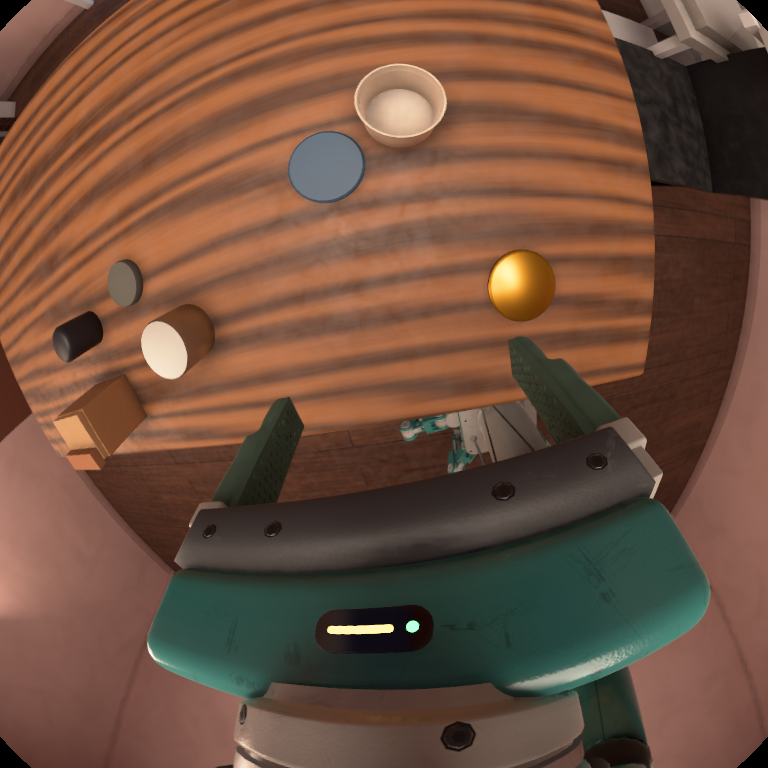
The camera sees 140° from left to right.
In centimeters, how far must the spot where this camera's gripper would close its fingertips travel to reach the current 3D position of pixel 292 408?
5.6

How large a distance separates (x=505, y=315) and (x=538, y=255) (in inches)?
3.72

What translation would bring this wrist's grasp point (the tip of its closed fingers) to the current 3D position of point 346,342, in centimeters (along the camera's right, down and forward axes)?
(-5.9, -5.8, 27.6)

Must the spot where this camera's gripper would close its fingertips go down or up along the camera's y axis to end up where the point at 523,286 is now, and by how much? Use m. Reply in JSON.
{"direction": "up", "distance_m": 0.129}

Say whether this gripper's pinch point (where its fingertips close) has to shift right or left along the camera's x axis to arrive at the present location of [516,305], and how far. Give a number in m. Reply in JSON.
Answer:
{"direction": "right", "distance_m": 0.170}

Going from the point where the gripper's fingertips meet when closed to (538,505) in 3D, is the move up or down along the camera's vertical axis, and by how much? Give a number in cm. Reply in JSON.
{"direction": "down", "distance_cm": 2.1}

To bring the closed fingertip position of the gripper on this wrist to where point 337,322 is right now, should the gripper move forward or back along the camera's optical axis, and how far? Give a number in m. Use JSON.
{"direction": "forward", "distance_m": 0.262}

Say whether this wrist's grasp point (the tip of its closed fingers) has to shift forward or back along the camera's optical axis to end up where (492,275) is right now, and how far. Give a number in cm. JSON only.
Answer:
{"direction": "forward", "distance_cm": 21.8}

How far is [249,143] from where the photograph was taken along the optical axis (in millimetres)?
294

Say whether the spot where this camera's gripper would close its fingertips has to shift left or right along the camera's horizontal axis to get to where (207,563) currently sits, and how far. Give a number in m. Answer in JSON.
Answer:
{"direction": "left", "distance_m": 0.049}

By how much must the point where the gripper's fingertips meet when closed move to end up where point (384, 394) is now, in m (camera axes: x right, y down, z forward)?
(-0.007, 0.015, 0.314)

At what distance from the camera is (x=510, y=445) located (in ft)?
2.668

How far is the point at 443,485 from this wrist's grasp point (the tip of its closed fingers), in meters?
0.093

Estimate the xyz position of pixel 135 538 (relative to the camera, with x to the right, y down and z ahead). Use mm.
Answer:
(-2543, 1581, 2230)

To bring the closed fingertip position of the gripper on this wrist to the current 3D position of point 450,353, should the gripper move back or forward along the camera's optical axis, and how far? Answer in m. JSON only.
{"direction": "forward", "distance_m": 0.279}

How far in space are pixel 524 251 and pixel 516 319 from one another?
0.307 ft

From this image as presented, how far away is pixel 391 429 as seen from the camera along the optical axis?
1463 millimetres

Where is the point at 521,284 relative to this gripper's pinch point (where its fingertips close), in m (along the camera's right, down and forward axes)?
(0.173, -0.132, 0.220)

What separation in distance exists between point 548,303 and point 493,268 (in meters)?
0.095

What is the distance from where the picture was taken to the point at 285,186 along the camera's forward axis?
1.071 ft
